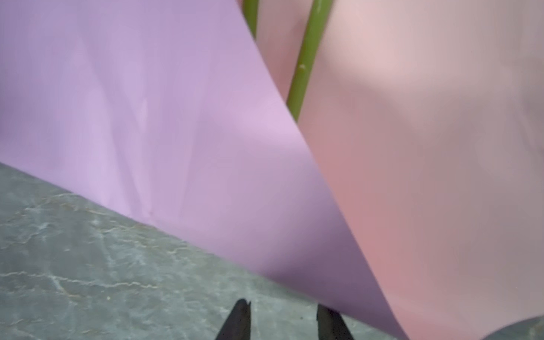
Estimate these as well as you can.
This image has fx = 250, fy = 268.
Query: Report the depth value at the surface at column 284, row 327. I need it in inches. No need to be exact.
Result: I'd estimate 5in.
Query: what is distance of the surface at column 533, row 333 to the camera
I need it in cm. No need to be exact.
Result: 9cm or so.
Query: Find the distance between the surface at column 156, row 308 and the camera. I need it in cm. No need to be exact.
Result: I'd say 14cm.
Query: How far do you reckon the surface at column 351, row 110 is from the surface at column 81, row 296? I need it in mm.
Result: My estimate is 174mm.
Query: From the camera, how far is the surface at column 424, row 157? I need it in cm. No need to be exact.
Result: Somewhere near 8cm.
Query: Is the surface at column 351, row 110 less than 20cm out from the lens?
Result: Yes
